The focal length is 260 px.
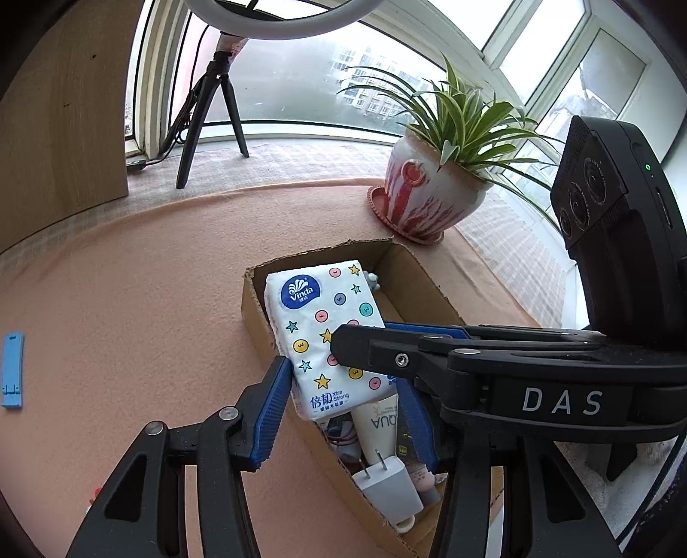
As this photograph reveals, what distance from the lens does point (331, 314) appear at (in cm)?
12.6

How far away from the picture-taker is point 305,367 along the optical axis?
0.368ft

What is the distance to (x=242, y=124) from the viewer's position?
16.82 inches

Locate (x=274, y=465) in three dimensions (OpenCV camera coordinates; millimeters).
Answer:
(-53, 132, 165)

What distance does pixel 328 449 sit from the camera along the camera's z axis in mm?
135

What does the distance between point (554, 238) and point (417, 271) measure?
140.5cm

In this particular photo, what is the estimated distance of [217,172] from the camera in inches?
13.48

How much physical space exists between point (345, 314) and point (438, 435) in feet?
0.247

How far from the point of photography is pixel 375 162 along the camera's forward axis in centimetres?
56.7

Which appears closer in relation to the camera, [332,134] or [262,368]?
[262,368]

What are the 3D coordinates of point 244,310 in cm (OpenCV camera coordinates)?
(-8.4, 1.5, 21.0)

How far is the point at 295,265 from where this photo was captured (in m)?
0.214

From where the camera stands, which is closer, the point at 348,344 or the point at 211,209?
the point at 348,344

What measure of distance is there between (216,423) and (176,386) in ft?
0.470

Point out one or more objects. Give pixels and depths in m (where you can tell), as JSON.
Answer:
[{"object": "open cardboard box", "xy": [253, 318], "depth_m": 0.184}, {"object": "tripod", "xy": [202, 111], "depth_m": 0.249}, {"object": "potted plant", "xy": [434, 189], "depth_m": 0.314}, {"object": "white Vinda tissue pack", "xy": [320, 326], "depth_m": 0.122}, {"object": "blue phone stand", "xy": [12, 369]}]

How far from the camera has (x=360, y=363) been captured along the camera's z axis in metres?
0.104

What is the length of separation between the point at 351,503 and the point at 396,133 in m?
0.889

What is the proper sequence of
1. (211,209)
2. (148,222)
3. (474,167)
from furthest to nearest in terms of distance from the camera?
(474,167)
(211,209)
(148,222)
